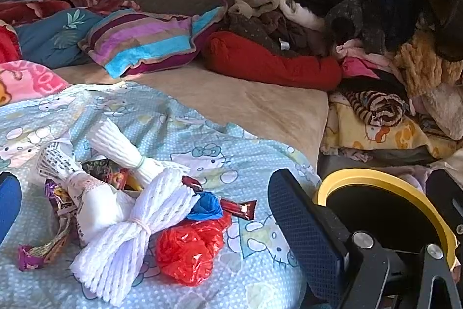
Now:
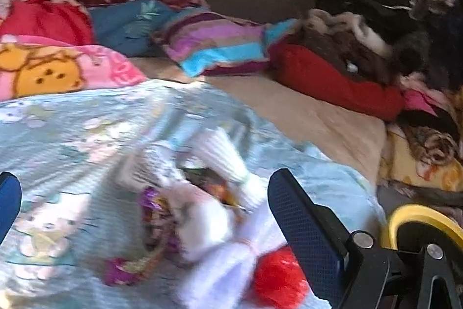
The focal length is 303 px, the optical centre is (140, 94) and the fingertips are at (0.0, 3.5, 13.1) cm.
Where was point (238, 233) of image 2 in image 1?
[130, 213]
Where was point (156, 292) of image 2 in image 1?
[64, 273]
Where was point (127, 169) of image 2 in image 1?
[36, 167]
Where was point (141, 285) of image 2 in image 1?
[50, 268]
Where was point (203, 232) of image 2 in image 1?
[93, 215]
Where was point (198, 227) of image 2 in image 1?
[89, 211]
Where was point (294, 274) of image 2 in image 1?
[188, 248]
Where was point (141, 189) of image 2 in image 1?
[45, 183]
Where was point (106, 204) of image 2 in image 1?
[24, 202]
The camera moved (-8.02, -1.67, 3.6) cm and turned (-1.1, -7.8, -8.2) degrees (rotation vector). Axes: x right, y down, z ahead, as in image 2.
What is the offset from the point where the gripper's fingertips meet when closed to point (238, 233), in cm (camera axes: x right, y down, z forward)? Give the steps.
Same point in image 1: (130, 213)
Lens distortion: too large to triangulate
Depth by eye ≈ 25.1 cm
Right of the camera ≈ 9.2 cm
Down from the camera ≈ 12.9 cm
From the fingertips = (right, down, depth) - fingertips = (9.2, 12.9, 25.1) - (0.0, 3.5, 13.1) = (9.2, 9.4, 12.0) cm
Is that point where the fingertips would close? no
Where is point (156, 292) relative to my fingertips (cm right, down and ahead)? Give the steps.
Same point in image 1: (64, 273)
Lens distortion: too large to triangulate
Depth by eye ≈ 23.4 cm
Right of the camera ≈ 1.5 cm
Down from the camera ≈ 18.0 cm
From the fingertips = (right, down, depth) - fingertips = (1.5, 18.0, 23.4) - (0.0, 3.5, 13.1) = (1.5, 14.5, 10.3) cm
Is that point where the fingertips would close? no
